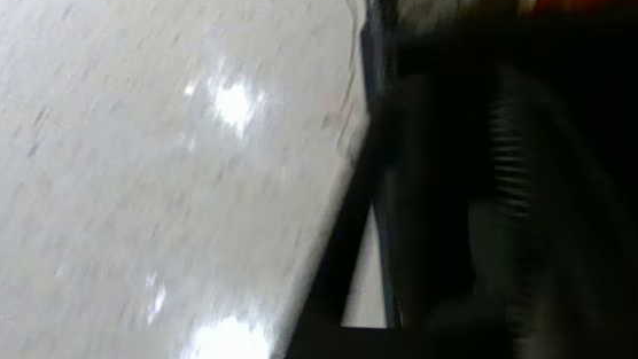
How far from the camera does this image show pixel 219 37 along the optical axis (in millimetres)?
329

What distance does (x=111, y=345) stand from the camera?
269mm

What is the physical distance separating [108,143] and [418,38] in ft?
0.508

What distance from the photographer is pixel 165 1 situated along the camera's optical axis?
1.132 ft

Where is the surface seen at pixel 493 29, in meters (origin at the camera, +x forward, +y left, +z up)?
(0.204, -0.050, 0.043)

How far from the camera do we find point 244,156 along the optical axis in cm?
29.6

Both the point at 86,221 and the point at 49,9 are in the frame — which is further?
the point at 49,9

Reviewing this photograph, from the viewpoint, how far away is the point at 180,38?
0.332 metres

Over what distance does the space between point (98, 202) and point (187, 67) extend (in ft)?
0.226

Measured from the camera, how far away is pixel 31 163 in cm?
31.2

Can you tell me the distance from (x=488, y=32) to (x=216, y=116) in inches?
5.44

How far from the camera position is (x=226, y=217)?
0.284 m

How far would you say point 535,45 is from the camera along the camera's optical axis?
0.671ft

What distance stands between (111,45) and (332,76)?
0.338 ft

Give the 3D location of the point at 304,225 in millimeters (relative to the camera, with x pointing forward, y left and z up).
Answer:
(277, 5, -16)

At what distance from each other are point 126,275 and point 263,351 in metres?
0.060

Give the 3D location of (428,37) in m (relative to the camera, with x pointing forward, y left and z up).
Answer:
(0.207, -0.031, 0.041)

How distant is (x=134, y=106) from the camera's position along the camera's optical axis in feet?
1.043

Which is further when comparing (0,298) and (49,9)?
(49,9)

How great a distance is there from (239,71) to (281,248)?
0.279 ft
